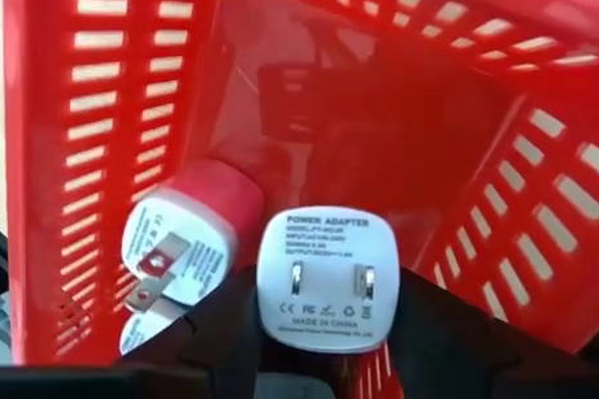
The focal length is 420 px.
Is the small white power adapter located at 328,257 more than 0.042m in width? Format: JSON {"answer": false}
From where this photo was taken, how far away is the small white power adapter located at 328,257? Measure in m. Round it. Format: JSON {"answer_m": 0.09}
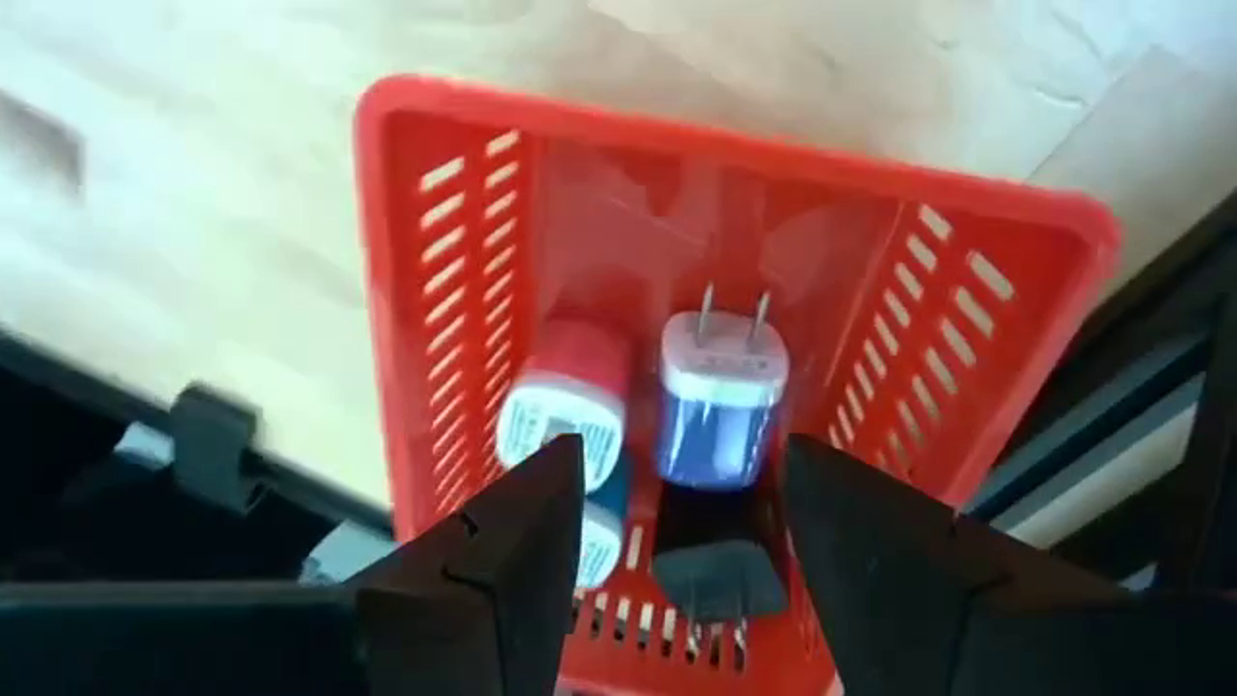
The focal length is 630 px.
Is the black adapter more than 0.01m in width? Format: JSON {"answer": true}
From where this photo was taken, how far away is the black adapter? Measure in m. Round it. Format: JSON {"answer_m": 0.16}
